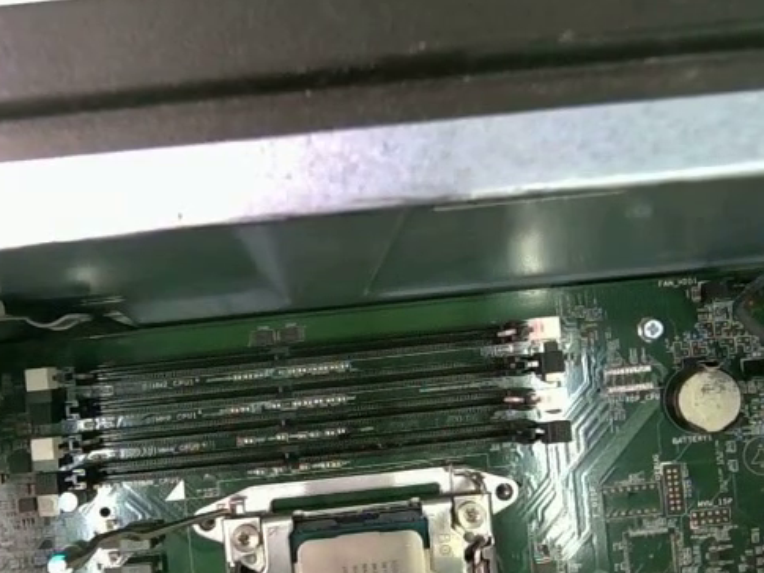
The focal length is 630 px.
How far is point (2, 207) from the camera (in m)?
0.05
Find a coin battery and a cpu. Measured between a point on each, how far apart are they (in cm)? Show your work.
Coin battery: pixel (704, 397), depth ≈ 19.4 cm
Cpu: pixel (352, 561), depth ≈ 19.1 cm
Offset in the image plane ≈ 12.2 cm
Depth offset = 19.4 - 19.1 = 0.3 cm
Straight-line distance = sqrt(offset in the image plane^2 + depth offset^2) = sqrt(12.2^2 + 0.3^2) = 12.2 cm
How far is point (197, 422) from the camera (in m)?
0.20
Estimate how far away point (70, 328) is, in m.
0.20
